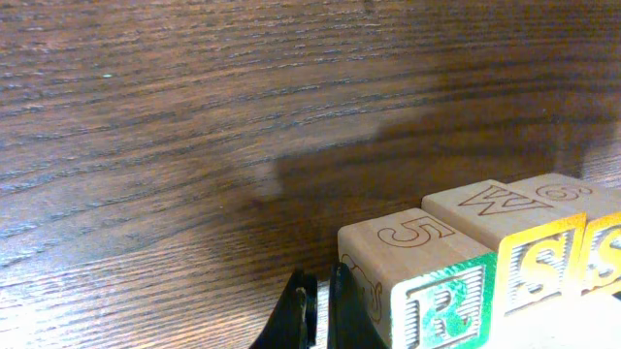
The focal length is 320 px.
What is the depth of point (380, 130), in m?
0.093
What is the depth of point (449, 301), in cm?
7.6
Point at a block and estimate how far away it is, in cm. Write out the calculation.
Location: (423, 268)
Edge pixels: (356, 278), (493, 278)
Size in pixels = 493 - 356 = 137 px
Actual size ≈ 3.4 cm
Distance = focal length × actual size / size in pixels = 320 × 3.4 / 137 = 7.9 cm
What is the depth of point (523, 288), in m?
0.085
